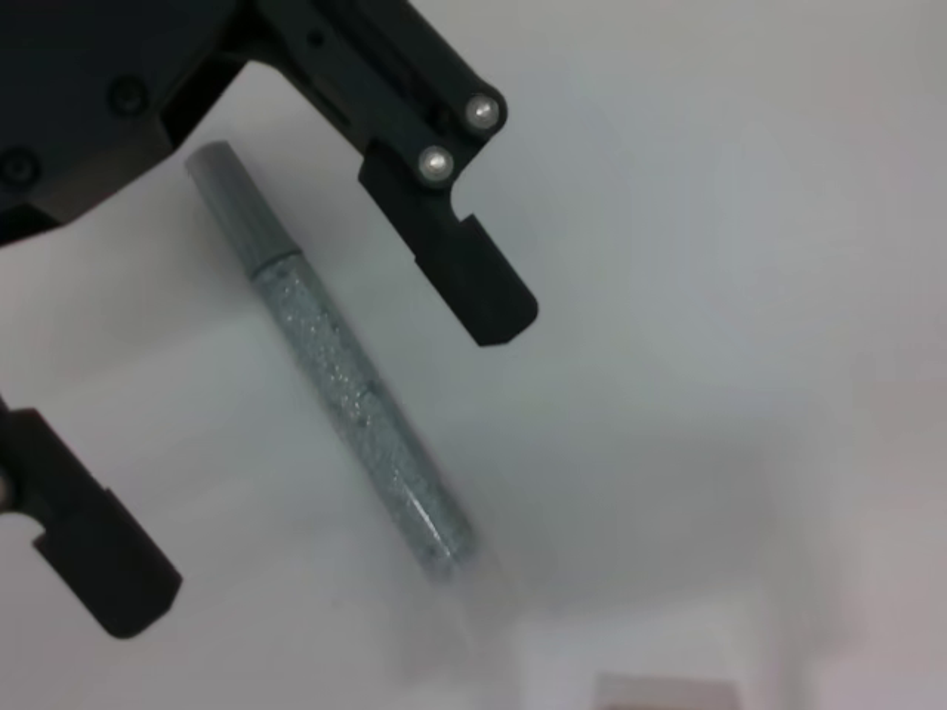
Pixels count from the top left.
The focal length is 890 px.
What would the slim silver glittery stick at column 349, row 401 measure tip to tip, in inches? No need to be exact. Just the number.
4
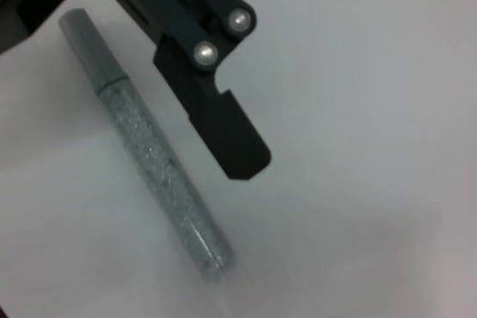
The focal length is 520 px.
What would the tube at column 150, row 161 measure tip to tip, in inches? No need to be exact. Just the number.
4
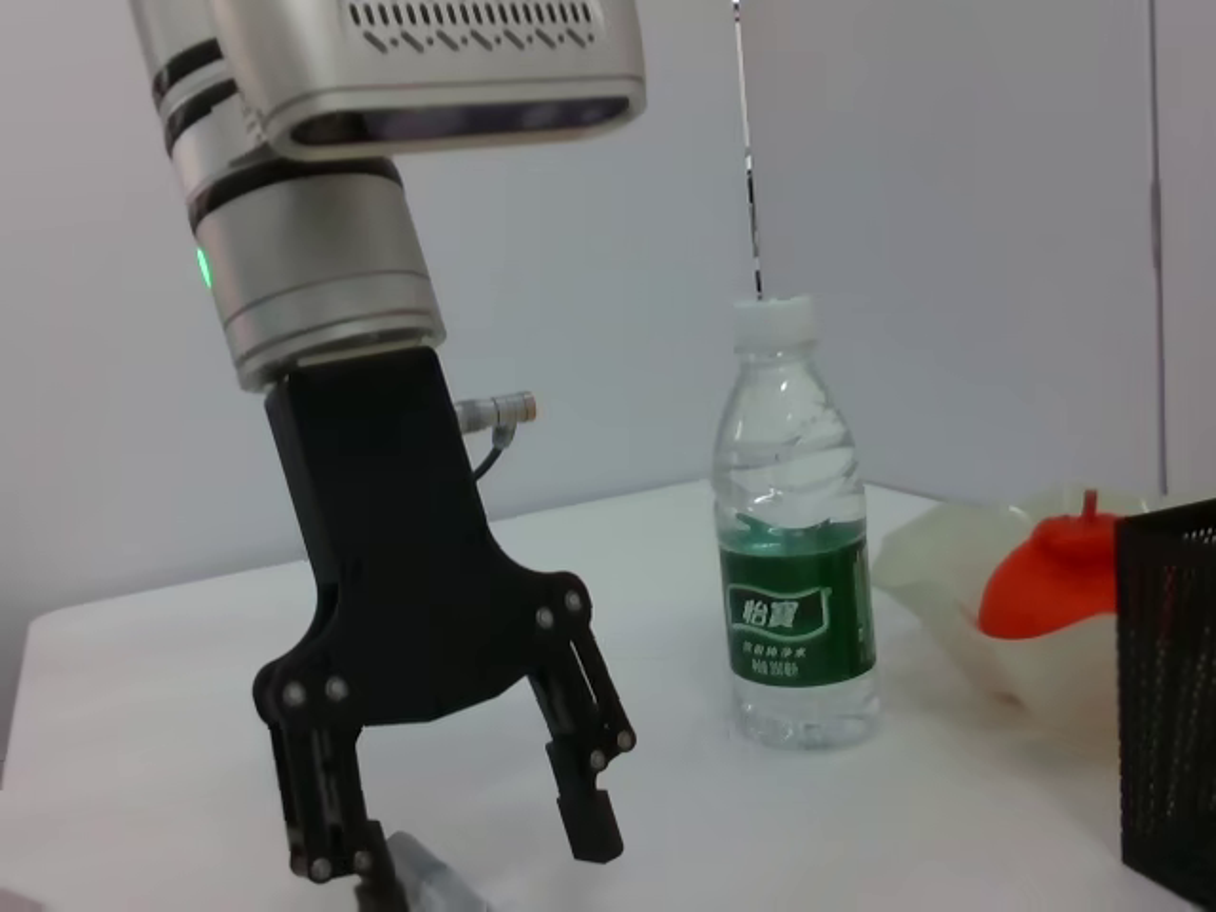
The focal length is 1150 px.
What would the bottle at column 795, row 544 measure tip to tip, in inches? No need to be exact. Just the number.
7
